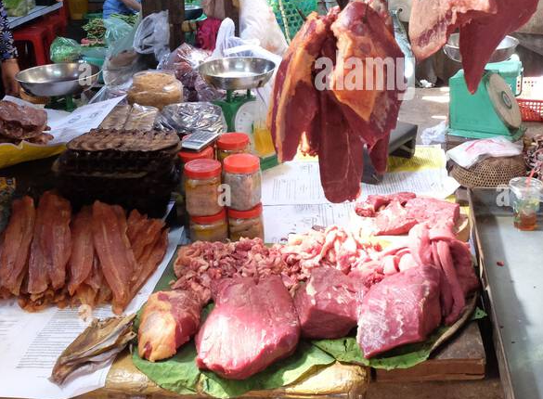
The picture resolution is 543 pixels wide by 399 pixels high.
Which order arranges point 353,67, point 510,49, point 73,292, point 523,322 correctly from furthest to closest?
point 510,49 → point 73,292 → point 523,322 → point 353,67

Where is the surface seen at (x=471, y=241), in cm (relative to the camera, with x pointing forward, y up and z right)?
(352, -20, 96)

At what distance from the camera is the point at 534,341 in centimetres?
267

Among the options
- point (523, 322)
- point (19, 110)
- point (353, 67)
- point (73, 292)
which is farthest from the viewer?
point (19, 110)

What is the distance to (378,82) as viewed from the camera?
235 cm

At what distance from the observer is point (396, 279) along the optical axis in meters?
2.91

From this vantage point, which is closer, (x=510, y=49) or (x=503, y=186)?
(x=503, y=186)

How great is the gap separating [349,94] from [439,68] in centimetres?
579

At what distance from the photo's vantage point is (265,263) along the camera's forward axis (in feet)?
10.9

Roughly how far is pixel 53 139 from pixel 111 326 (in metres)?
1.44

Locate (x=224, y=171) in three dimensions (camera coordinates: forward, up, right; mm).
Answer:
(3692, 144, -223)

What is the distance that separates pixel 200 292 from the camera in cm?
319

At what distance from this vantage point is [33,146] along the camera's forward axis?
395 cm

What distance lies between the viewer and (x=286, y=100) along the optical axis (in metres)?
2.49

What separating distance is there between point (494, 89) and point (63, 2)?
7771 millimetres

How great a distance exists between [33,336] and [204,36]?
362 cm

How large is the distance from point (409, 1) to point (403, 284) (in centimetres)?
530

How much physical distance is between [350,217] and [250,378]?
3.60ft

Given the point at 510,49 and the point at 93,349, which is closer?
the point at 93,349

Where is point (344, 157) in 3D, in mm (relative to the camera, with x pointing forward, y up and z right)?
(2674, 153, 266)

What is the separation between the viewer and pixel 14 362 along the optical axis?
303 cm

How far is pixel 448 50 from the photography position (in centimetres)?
486

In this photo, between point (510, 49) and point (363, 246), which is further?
point (510, 49)
